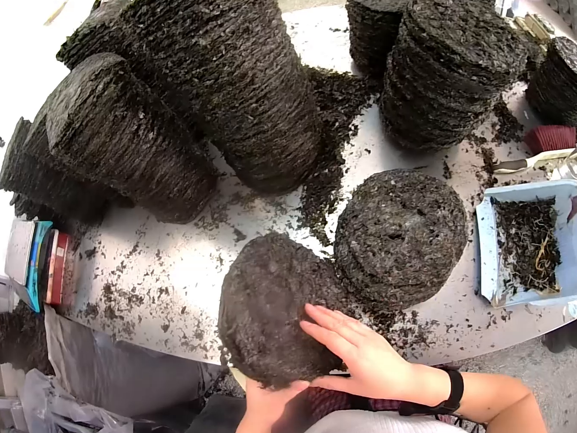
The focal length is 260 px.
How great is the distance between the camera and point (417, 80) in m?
0.34

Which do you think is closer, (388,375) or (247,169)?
(388,375)

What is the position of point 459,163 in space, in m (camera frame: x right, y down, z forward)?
(0.379, -0.115, 0.485)

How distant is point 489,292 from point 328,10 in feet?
3.36

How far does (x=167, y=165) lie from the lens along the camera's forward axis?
44.8cm

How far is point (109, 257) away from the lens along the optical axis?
623mm

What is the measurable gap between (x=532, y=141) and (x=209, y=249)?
2.744 ft

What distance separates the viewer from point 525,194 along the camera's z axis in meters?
0.38

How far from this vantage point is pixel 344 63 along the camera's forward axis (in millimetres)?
656

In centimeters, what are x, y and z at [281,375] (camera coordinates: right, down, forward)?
(-0.9, 17.8, 25.7)

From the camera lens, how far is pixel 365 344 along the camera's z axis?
272 mm

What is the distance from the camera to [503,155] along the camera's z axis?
1.497 feet

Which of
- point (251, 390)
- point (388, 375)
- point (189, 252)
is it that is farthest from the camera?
point (189, 252)

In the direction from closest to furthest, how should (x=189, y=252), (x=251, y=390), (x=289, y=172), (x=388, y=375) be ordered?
(x=388, y=375) < (x=251, y=390) < (x=289, y=172) < (x=189, y=252)

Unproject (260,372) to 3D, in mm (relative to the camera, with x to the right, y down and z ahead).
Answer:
(-31, 171, 251)

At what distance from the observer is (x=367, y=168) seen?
53.6 centimetres

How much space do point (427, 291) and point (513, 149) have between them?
44.8 cm

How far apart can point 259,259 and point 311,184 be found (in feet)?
0.92

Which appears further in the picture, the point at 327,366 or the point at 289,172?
the point at 289,172

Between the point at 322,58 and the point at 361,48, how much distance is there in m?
0.16

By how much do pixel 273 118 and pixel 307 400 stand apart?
1.744ft

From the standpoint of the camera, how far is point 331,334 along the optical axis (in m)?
0.28

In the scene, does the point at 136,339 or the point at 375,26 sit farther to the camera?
the point at 136,339
